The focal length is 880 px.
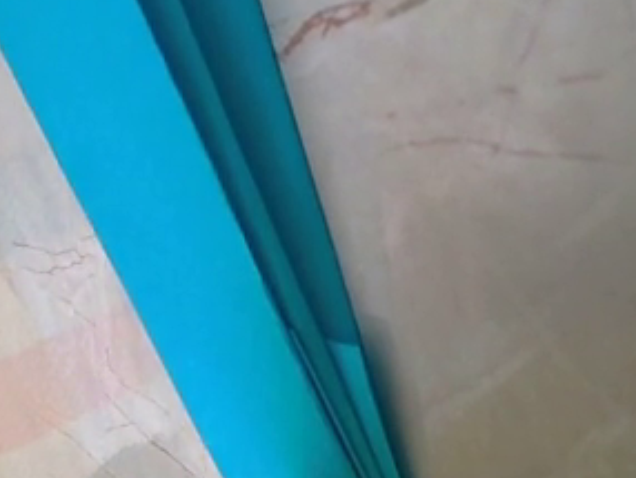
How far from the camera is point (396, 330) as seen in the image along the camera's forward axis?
7.0 cm

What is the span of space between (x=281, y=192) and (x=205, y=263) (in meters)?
0.013

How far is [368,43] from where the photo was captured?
0.197ft

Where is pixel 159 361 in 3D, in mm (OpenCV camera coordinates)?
(-21, 16, 113)

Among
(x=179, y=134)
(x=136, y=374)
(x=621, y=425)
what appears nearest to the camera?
(x=621, y=425)

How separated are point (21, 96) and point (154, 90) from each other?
0.051 metres

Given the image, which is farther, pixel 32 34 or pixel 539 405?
pixel 32 34

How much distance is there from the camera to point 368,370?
0.075 metres

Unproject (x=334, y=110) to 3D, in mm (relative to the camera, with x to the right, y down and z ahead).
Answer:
(1, -10, 66)

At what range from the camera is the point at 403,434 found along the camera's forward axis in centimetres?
7.4

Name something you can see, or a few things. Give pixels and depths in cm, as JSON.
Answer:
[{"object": "layered folds", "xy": [152, 152], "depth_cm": 8.0}]

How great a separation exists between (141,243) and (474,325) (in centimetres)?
4.2

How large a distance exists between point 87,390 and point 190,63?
89 millimetres

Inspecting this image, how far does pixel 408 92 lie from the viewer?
0.193 feet

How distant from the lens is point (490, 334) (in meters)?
0.061

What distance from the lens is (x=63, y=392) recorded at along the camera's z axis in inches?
6.23

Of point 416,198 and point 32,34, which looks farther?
point 32,34

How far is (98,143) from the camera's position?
89 mm
